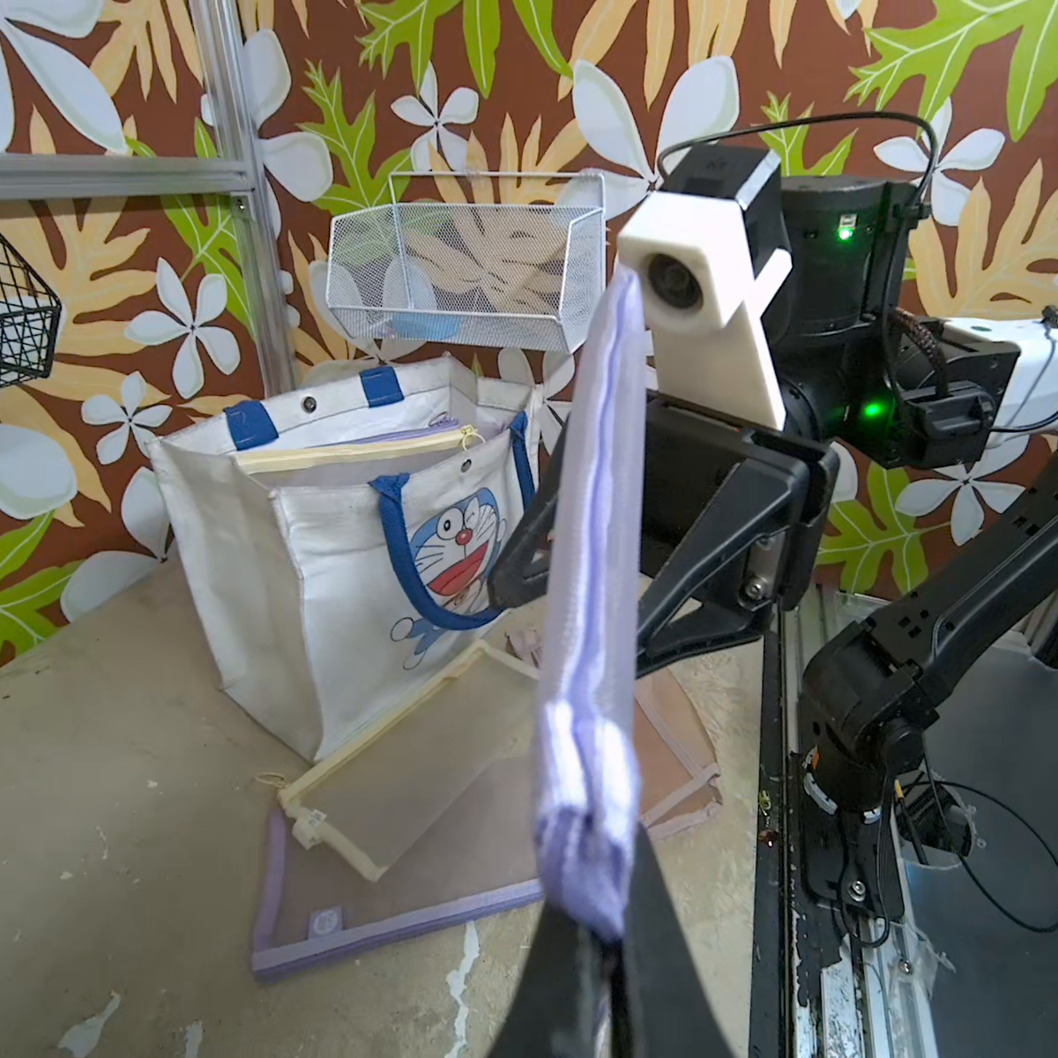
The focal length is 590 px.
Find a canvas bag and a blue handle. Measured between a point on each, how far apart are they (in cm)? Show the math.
Canvas bag: pixel (339, 560), depth: about 44.5 cm
Blue handle: pixel (398, 545), depth: about 44.4 cm
Difference across the image: about 4.6 cm
Depth difference = 44.5 - 44.4 = 0.1 cm
Straight-line distance = sqrt(difference across the image^2 + depth difference^2) = sqrt(4.6^2 + 0.1^2) = 4.6 cm
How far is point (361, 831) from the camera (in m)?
0.453
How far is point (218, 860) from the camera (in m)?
0.426
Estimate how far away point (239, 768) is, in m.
0.488
